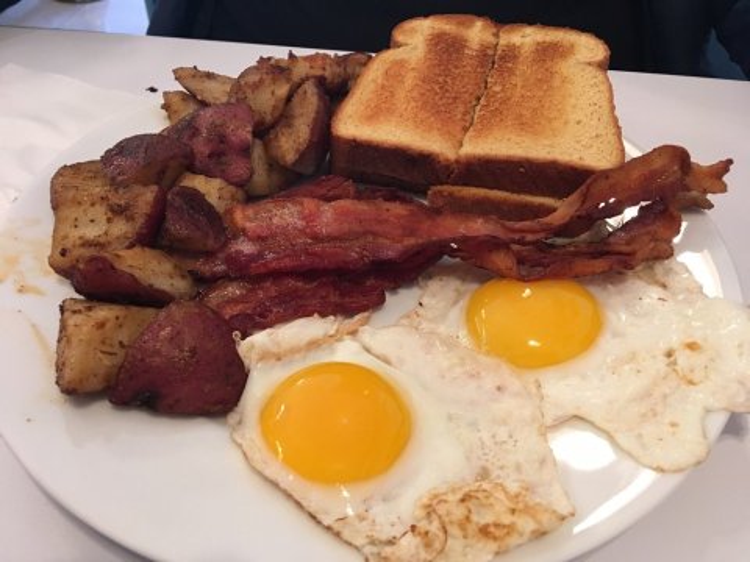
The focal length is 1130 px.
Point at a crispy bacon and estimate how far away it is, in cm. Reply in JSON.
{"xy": [458, 234], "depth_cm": 38.6}
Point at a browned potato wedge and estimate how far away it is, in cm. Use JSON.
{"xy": [182, 364], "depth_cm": 34.0}
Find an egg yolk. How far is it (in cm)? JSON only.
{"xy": [336, 423], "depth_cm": 33.9}
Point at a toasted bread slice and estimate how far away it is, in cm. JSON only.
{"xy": [414, 102], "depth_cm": 45.9}
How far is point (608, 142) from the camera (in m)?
0.439
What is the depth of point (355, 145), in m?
0.439
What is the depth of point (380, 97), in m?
0.463
